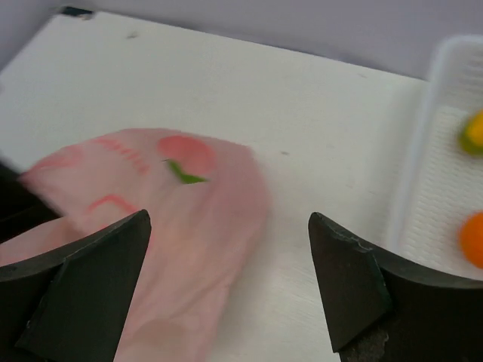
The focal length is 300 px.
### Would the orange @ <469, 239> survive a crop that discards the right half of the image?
no

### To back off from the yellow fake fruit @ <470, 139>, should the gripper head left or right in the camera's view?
left

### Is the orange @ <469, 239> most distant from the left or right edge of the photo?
left

